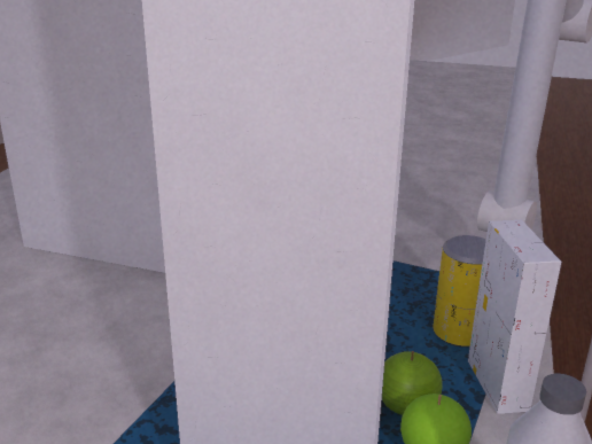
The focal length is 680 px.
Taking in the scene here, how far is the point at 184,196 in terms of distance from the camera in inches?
19.30

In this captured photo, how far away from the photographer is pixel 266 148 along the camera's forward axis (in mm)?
471

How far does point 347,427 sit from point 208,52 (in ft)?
1.078

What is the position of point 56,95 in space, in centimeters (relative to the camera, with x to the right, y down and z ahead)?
(-31.7, -16.7, 90.2)

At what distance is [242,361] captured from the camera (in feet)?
1.814

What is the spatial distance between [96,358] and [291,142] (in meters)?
0.459

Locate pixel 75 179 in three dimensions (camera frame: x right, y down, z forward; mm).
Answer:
(-308, -59, 952)

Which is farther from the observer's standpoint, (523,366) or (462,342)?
(462,342)

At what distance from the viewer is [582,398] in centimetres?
48.8

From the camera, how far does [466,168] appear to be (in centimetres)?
135.3

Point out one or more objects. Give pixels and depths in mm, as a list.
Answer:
- can [458, 289]: 793 mm
- box [512, 313]: 675 mm

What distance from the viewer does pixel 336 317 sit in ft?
1.734

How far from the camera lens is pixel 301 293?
0.521 meters

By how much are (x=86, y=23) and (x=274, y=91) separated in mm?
487

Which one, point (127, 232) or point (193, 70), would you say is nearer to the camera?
point (193, 70)

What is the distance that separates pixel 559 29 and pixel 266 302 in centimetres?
53.0

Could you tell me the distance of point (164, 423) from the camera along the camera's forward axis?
70.5 centimetres
